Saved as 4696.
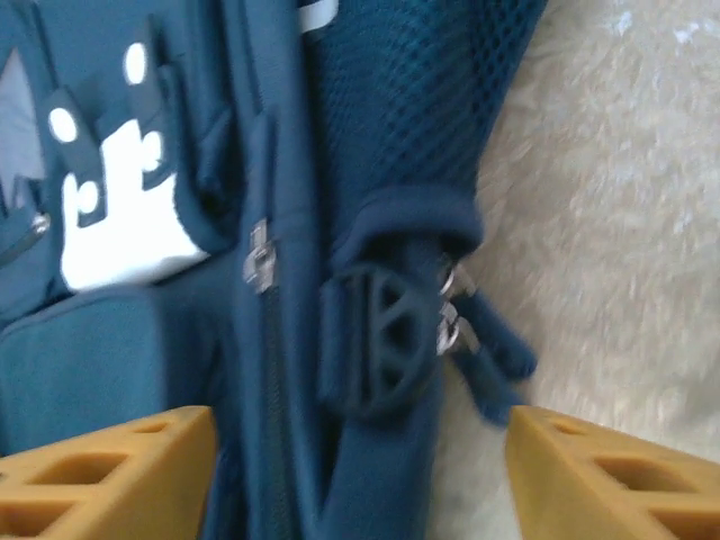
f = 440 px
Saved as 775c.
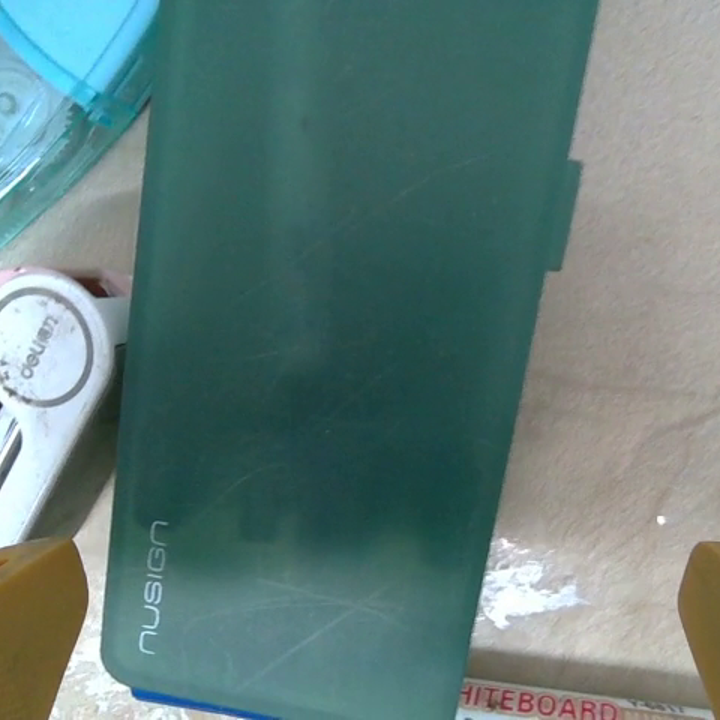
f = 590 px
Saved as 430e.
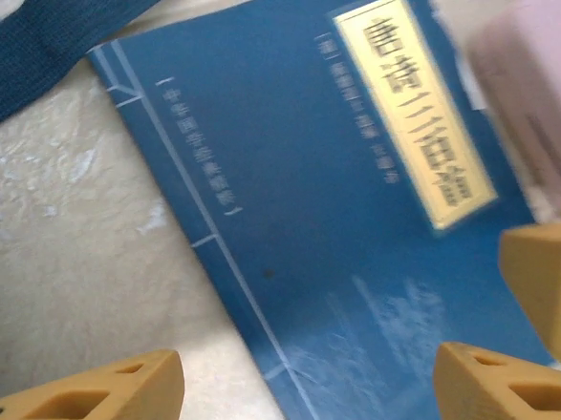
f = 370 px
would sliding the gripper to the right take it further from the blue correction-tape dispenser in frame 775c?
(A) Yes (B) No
(A)
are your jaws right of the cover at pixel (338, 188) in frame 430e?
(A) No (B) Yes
(A)
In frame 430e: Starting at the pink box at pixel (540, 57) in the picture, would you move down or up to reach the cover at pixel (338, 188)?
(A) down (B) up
(A)
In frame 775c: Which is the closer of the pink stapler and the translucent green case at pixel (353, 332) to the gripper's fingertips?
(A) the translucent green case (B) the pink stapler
(A)
